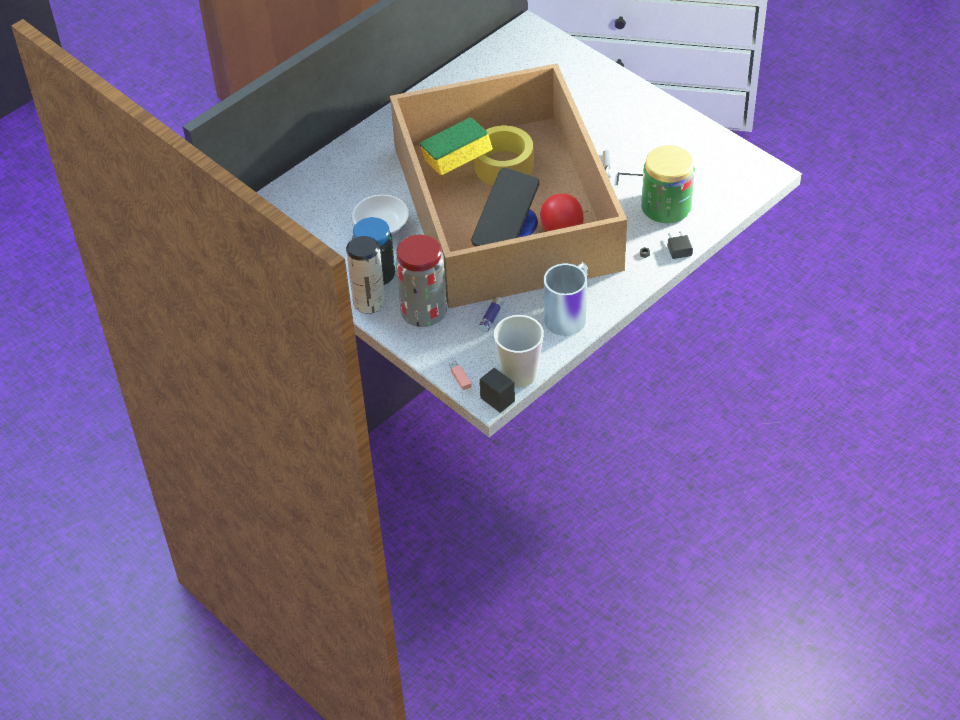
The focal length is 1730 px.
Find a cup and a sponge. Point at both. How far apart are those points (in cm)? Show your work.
Cup: pixel (519, 348), depth ≈ 272.6 cm
Sponge: pixel (456, 146), depth ≈ 293.6 cm
Offset in the image plane ≈ 35.8 cm
Depth offset = 293.6 - 272.6 = 21.0 cm
Distance = √(offset in the image plane² + depth offset²) = √(35.8² + 21.0²) = 41.5 cm
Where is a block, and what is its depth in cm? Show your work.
Position in the image: (497, 390)
Edges: (481, 378), (513, 402)
Apparent size = √((513 - 481)² + (402 - 378)²) = 40 px
Real size ≈ 6.4 cm
Distance from the camera = focal length · real size / apparent size = 1730 · 6.4 / 40 = 276.8 cm
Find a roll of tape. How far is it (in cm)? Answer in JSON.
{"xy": [505, 143], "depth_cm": 304.5}
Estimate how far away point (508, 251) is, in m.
2.762
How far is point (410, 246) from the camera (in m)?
2.717
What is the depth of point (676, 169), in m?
2.861
